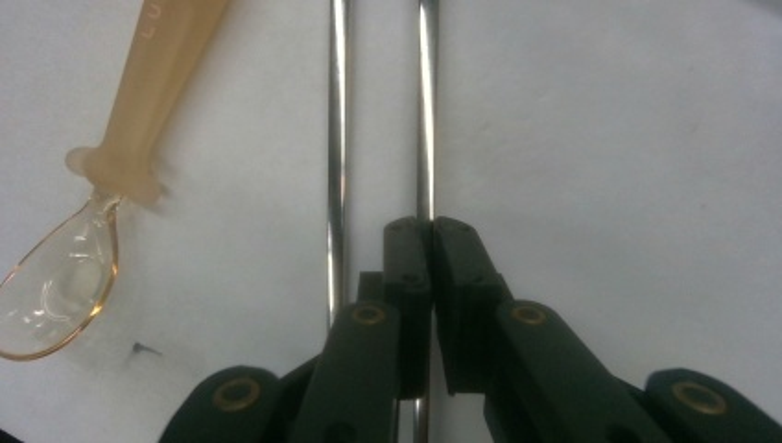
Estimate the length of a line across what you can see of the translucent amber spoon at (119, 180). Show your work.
Physical span ≈ 2.8 cm
Edges: (69, 155), (154, 198)
Apparent span = √((154 − 69)² + (198 − 155)²) = 95 px
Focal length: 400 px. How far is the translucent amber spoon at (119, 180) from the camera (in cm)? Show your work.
Distance from the camera = focal length × physical span / apparent span = 400 × 2.8 / 95 = 11.8 cm
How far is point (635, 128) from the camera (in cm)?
11.1
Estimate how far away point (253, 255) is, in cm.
11.9
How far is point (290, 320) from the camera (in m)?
0.119
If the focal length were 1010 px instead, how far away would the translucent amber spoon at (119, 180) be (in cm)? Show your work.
Distance from the camera = focal length × physical span / apparent span = 1010 × 2.8 / 95 = 29.8 cm
